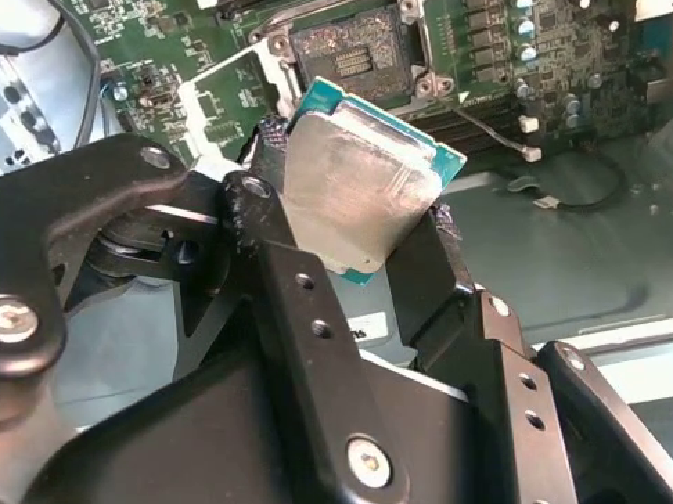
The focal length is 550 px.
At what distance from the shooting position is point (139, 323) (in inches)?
12.92

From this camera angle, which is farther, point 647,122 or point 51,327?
point 647,122

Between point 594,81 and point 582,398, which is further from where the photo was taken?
point 594,81

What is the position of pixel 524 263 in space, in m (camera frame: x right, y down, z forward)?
(0.096, 0.006, 0.286)

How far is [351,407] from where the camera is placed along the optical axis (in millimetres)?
69

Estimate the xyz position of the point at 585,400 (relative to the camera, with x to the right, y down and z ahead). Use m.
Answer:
(0.046, 0.028, 0.105)

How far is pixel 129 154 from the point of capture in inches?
3.82

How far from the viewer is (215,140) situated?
32.9 centimetres

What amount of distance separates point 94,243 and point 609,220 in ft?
0.878

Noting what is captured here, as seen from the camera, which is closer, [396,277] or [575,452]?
[575,452]

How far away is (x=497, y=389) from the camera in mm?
91

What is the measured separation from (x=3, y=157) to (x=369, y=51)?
0.191 m

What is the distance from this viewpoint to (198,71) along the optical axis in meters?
0.302

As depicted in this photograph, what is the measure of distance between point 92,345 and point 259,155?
24.0 cm

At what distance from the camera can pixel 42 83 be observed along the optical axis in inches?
12.43

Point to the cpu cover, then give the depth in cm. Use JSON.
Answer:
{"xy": [225, 104], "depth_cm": 31.5}

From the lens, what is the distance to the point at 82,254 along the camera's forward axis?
0.087m

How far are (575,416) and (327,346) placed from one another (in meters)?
0.058
